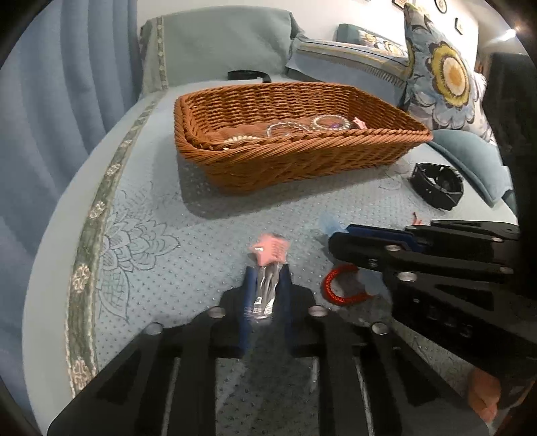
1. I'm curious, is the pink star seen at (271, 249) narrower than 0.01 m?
Nope.
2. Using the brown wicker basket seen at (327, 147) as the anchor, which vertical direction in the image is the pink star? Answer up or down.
Down.
